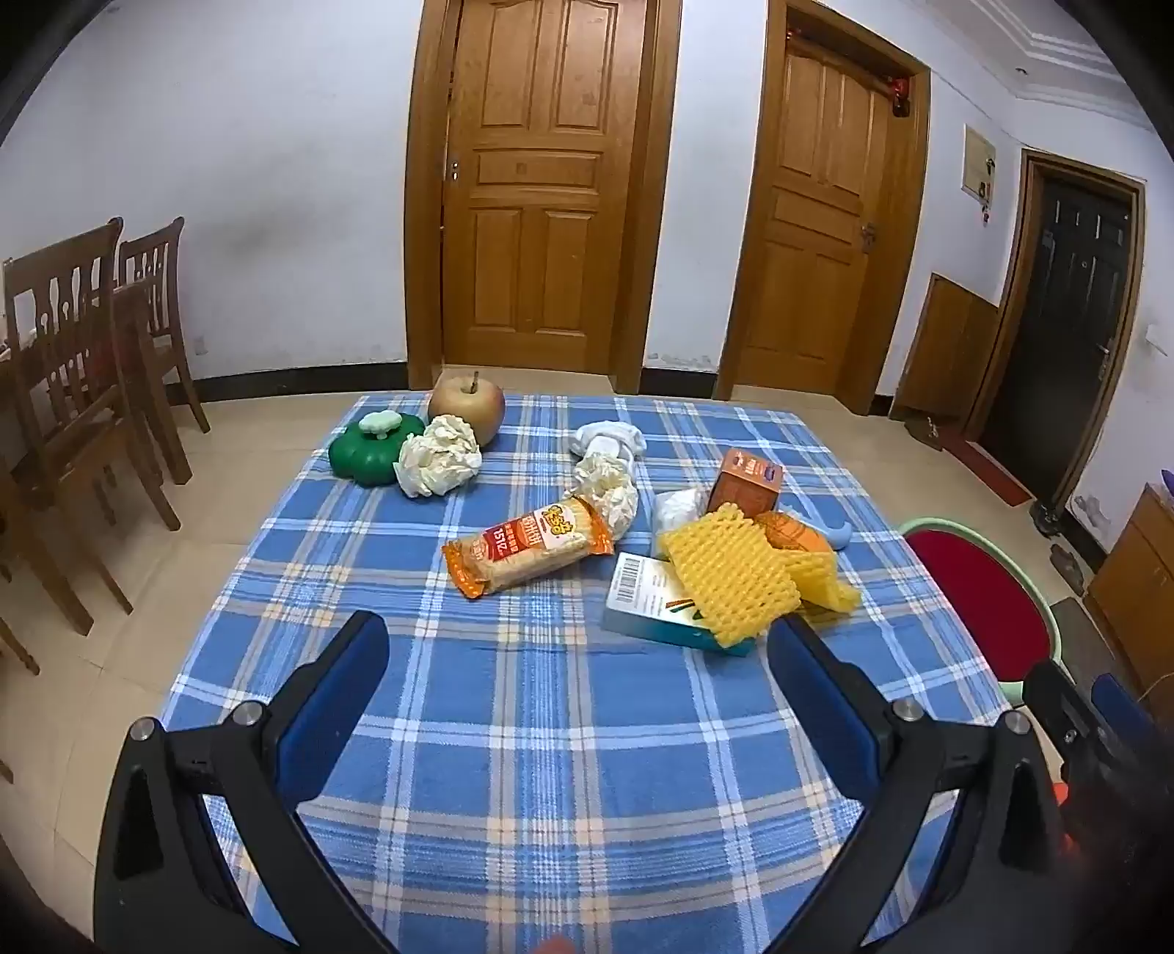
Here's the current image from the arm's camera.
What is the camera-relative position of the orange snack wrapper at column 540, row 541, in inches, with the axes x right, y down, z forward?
(-1.0, 1.3, 10.5)
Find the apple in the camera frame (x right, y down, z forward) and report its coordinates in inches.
(-3.6, -2.9, 14.8)
